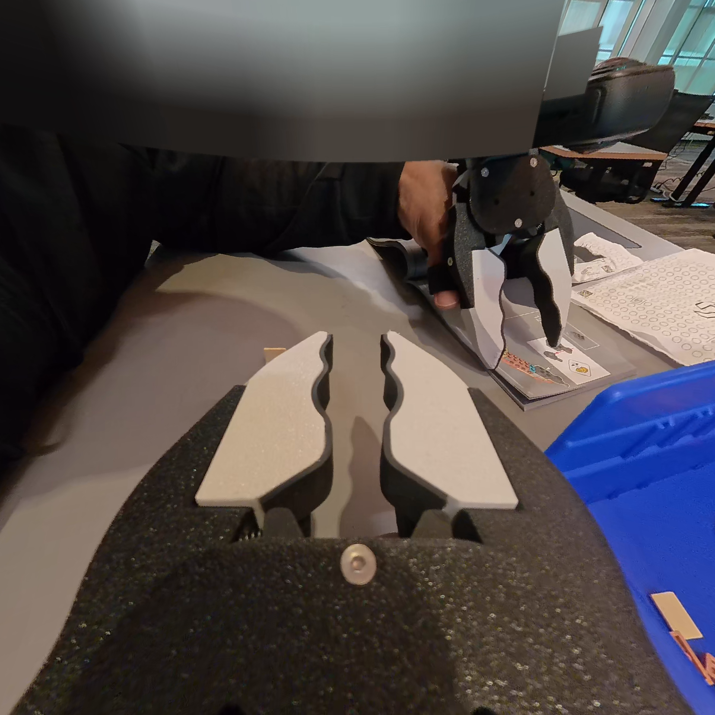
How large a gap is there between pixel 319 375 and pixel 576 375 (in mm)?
246

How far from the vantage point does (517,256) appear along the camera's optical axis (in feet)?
0.827

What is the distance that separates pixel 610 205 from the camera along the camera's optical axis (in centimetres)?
336.5

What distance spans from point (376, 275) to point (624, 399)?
0.288 m

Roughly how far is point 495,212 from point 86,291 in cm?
32.0

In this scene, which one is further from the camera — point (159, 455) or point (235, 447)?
point (159, 455)

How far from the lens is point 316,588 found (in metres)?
0.047

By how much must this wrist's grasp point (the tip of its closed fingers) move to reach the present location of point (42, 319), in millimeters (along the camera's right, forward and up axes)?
(-211, 57, 16)

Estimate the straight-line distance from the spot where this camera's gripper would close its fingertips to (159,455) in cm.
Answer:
14.7

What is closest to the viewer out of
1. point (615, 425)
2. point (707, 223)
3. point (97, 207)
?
point (615, 425)

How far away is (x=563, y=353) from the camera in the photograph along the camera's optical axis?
26.9 cm

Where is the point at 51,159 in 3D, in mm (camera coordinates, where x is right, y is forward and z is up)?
(-206, 202, 133)

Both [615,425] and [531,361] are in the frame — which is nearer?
[615,425]

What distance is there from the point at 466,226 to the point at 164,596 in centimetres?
23.3

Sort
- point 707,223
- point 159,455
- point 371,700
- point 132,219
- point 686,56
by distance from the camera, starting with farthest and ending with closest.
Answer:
point 686,56, point 707,223, point 132,219, point 159,455, point 371,700

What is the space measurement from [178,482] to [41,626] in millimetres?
144

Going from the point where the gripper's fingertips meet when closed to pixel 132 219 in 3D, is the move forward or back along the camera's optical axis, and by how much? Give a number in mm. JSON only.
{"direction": "forward", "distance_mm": 142}

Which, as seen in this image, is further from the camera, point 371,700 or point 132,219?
point 132,219

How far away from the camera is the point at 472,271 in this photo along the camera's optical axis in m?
0.215

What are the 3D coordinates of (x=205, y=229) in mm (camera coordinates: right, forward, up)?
(-171, 337, 144)

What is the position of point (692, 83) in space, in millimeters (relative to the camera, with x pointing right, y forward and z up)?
(5392, 4823, 4404)

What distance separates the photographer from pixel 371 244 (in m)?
0.416

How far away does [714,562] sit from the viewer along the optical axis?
155mm

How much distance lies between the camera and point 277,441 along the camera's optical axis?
76mm

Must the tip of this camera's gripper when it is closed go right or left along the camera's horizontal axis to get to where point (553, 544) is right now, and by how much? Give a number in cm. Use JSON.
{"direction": "right", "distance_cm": 3.7}

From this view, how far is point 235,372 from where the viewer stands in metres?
0.237

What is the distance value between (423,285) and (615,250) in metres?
0.242
